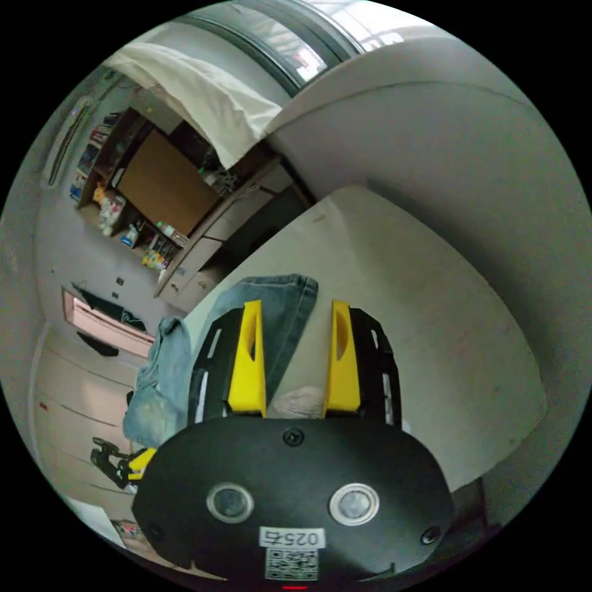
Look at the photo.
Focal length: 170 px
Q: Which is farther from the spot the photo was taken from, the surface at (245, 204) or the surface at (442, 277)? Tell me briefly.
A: That's the surface at (245, 204).
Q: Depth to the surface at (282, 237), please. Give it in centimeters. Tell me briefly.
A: It's about 29.9 centimeters away.
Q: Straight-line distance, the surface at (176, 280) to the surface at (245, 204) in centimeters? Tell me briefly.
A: Straight line: 75.1 centimeters.
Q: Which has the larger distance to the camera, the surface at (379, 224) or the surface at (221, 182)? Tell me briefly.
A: That would be the surface at (221, 182).
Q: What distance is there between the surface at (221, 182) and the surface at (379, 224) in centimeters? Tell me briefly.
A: Looks like 107.6 centimeters.
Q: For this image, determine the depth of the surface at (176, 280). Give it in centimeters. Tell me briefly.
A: Somewhere near 109.0 centimeters.
